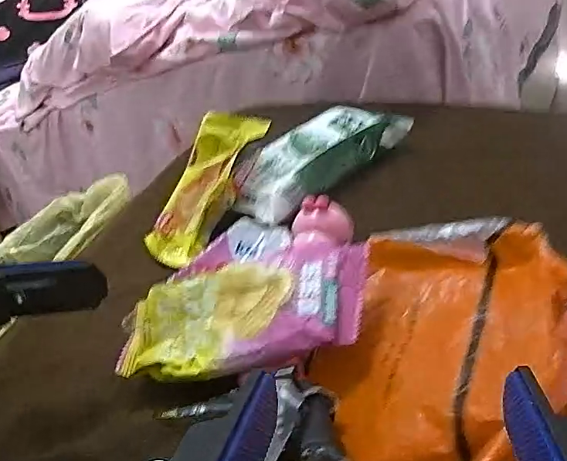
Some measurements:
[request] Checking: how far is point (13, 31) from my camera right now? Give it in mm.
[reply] 1786 millimetres
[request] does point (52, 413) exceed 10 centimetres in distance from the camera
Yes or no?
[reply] Yes
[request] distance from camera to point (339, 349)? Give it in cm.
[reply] 20.9 centimetres
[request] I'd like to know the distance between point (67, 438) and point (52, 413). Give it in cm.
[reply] 2.6 centimetres
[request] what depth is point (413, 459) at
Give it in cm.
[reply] 14.5 centimetres
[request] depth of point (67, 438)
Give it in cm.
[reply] 22.7 centimetres
